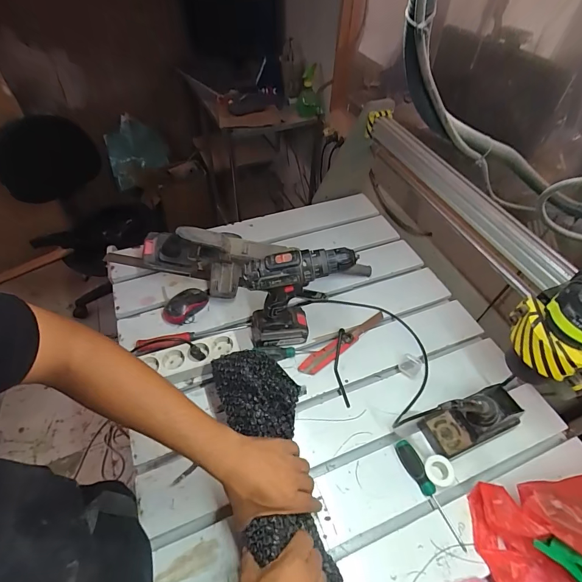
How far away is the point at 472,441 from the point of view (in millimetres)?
558

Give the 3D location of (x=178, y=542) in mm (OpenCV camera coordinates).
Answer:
(-158, 351, 486)

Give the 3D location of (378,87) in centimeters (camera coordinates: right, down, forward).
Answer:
(36.6, -85.2, 145.8)

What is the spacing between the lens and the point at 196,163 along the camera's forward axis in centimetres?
177.0

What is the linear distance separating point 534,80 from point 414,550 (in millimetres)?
1074

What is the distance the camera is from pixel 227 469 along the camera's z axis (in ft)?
1.364

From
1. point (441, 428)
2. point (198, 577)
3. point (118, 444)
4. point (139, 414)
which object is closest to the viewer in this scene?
point (139, 414)

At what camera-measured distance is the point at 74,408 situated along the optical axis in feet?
4.427

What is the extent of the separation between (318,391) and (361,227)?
1.544 ft

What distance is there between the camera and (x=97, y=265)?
1370 mm

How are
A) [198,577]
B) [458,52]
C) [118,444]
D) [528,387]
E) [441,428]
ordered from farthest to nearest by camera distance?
[118,444] → [458,52] → [528,387] → [441,428] → [198,577]

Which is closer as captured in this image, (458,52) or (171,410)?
(171,410)

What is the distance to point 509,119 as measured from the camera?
0.940 m

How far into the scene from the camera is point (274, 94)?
4.819 ft

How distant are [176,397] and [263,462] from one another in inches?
5.35

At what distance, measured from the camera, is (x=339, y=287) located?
0.778 m

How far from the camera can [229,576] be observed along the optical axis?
1.515ft

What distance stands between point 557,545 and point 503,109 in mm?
959

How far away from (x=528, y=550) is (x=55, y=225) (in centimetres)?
169.5

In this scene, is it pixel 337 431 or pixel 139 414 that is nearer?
pixel 139 414

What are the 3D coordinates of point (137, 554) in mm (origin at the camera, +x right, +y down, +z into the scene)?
(-195, 335, 442)

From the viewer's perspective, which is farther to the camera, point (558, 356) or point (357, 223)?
point (357, 223)

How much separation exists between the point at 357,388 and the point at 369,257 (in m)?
0.336
